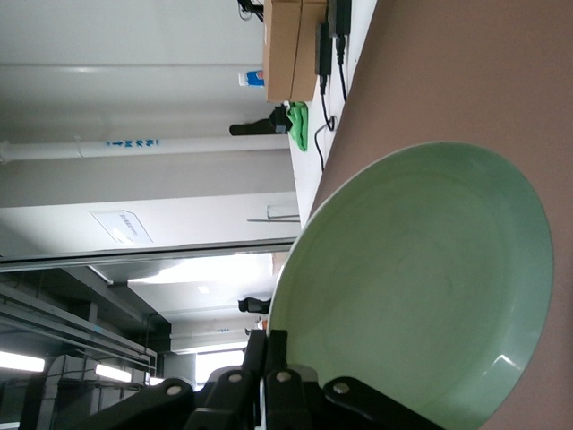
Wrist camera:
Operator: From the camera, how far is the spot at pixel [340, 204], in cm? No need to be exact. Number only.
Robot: 16
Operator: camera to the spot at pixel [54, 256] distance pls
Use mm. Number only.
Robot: 1286
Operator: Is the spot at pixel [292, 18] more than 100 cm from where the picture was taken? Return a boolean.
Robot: false
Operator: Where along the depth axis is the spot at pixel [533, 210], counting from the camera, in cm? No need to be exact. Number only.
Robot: 18
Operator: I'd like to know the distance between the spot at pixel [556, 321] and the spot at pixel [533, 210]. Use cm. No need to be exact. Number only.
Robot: 10
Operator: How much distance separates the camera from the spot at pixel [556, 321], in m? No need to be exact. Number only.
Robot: 0.23
